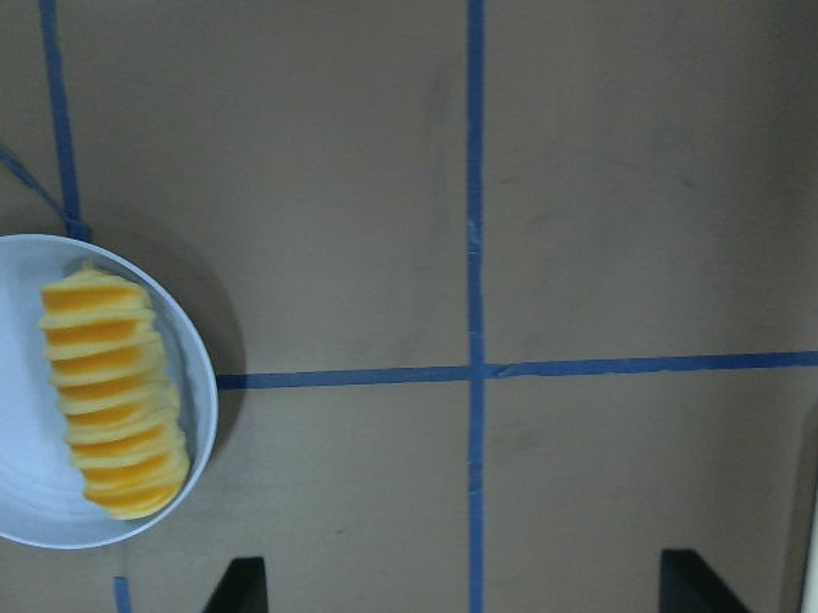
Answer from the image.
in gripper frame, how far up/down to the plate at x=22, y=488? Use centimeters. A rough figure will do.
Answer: Down 7 cm.
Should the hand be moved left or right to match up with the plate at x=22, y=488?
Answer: Left.
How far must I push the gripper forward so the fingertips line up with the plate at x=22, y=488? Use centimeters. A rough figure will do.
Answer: Roughly 26 cm.
